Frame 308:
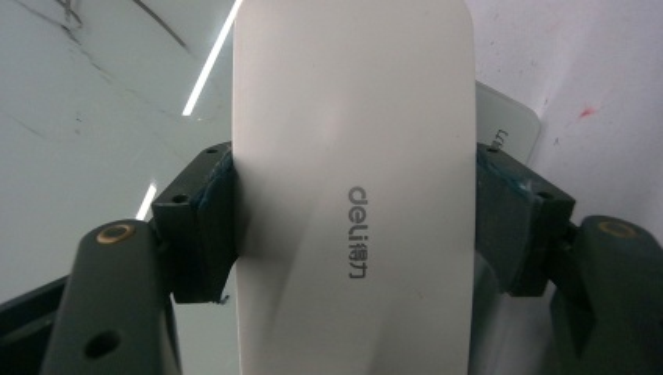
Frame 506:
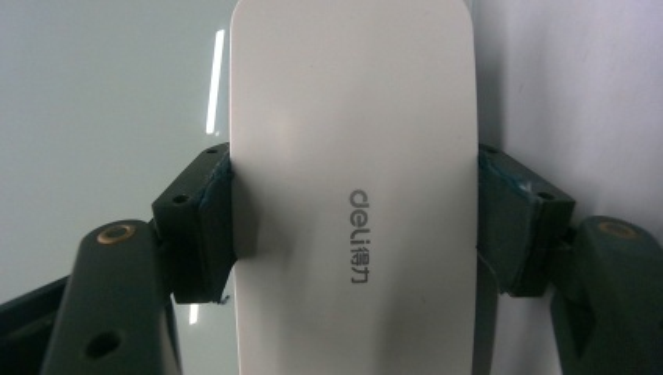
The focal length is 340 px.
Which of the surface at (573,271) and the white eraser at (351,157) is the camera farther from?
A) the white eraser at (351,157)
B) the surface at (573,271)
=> A
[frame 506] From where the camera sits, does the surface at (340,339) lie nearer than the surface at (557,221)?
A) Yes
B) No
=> B
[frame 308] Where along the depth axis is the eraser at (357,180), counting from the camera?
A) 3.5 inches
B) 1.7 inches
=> A
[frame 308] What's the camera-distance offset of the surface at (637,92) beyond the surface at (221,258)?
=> 1.0 inches.
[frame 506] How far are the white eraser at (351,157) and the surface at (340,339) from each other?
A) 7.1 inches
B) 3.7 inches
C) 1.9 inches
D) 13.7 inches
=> C
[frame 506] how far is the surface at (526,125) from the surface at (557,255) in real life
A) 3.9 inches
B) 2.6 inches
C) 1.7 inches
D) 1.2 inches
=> C
